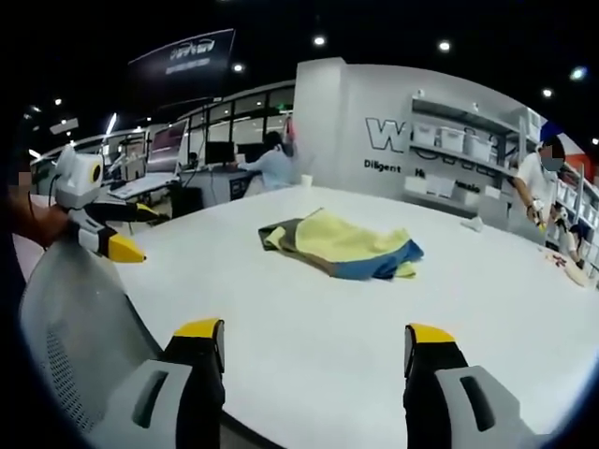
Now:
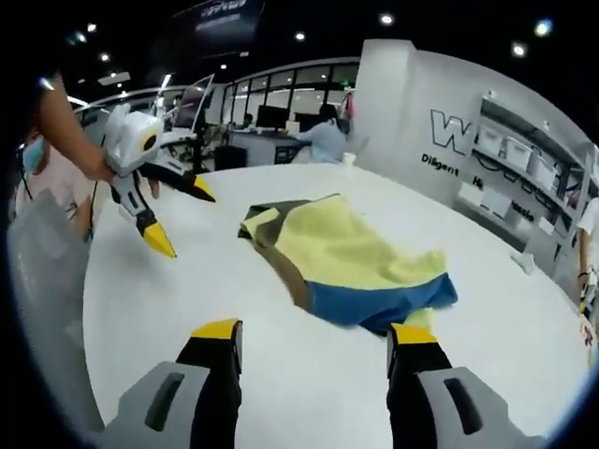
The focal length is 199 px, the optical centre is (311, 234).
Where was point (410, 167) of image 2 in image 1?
[354, 176]
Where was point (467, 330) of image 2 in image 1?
[438, 269]
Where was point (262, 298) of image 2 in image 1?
[310, 278]
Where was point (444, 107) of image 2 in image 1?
[377, 113]
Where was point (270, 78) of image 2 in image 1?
[209, 112]
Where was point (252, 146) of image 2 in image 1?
[206, 184]
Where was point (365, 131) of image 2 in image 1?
[308, 150]
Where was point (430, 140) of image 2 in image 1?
[369, 146]
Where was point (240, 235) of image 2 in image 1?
[266, 249]
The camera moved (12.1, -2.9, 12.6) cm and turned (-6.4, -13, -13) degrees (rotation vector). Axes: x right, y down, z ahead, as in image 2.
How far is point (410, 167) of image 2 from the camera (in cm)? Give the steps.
Match in image 1: (354, 176)
Lens distortion: too large to triangulate
Estimated depth ≈ 228.1 cm
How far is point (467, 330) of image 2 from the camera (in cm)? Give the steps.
Match in image 1: (438, 269)
Lens distortion: too large to triangulate
Estimated depth ≈ 20.2 cm
